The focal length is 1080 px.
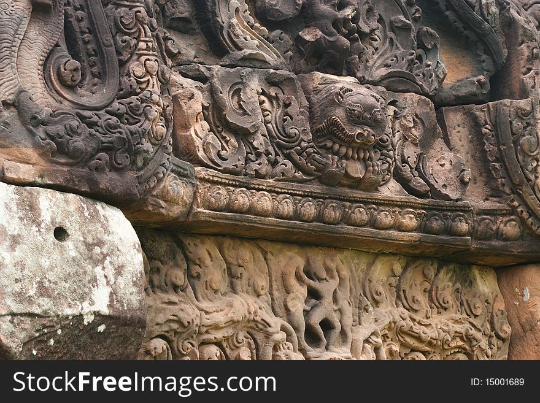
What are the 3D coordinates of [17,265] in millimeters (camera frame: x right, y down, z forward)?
(-808, 206, 3443)

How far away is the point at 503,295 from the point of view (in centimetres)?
571

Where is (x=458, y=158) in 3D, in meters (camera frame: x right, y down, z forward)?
(0.93, -0.21, 5.34)

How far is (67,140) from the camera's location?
373 centimetres

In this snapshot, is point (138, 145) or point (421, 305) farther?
point (421, 305)

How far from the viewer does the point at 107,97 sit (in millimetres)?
3943

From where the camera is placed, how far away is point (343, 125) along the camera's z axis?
476 cm

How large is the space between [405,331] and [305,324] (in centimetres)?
63

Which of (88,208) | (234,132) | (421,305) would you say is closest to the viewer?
(88,208)

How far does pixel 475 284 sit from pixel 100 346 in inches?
100

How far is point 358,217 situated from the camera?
4891 millimetres

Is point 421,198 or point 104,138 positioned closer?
point 104,138

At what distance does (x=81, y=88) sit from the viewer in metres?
3.93

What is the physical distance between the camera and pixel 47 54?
3.85 meters

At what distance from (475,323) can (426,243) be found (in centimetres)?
63

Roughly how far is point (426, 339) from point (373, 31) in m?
1.53

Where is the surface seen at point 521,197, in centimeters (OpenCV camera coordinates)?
(126, -2, 538)

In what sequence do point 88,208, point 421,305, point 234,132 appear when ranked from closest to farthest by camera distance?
point 88,208, point 234,132, point 421,305

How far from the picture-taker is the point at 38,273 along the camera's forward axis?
137 inches

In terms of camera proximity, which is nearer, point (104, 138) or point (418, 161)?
point (104, 138)

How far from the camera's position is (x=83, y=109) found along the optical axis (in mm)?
3848

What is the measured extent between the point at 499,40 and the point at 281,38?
1284 millimetres

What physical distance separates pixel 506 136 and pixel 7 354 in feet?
9.59
